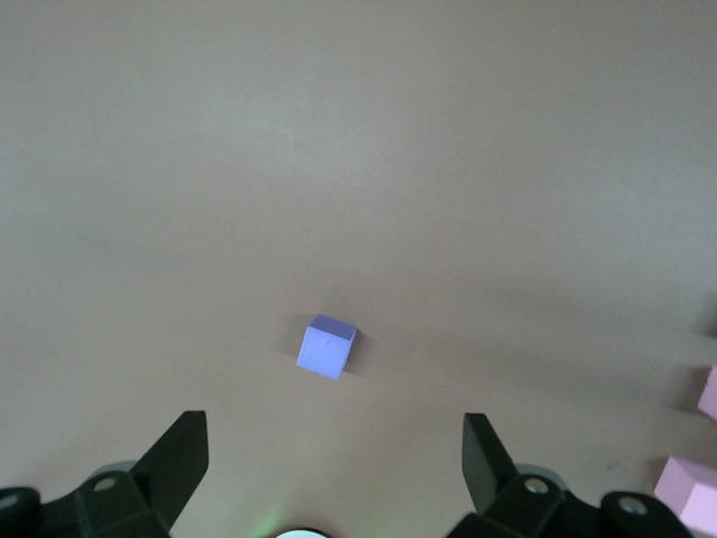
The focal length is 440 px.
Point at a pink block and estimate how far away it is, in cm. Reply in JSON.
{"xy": [686, 488], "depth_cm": 54.7}
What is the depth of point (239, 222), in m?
0.628
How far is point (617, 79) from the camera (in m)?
0.526
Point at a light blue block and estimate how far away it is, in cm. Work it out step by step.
Position in the image: (329, 336)
Opposite edges: (316, 373), (335, 320)
Size in pixels = √((335 - 316)² + (373 - 320)²) = 56 px
Real size ≈ 7.8 cm
Depth = focal length × real size / size in pixels = 440 × 7.8 / 56 = 61.3 cm
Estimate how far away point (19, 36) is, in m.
0.629
